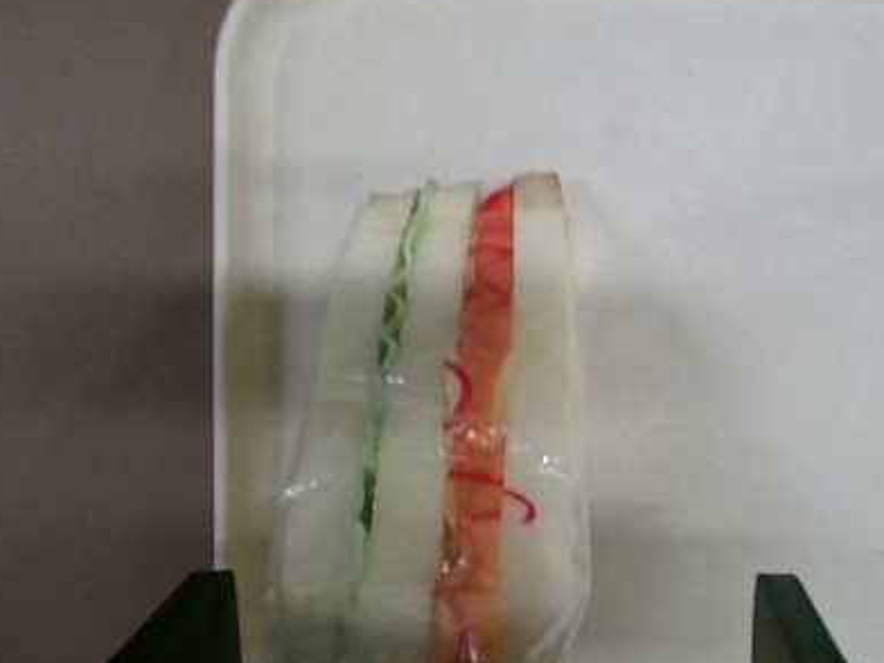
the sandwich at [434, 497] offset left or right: 1 centimetre left
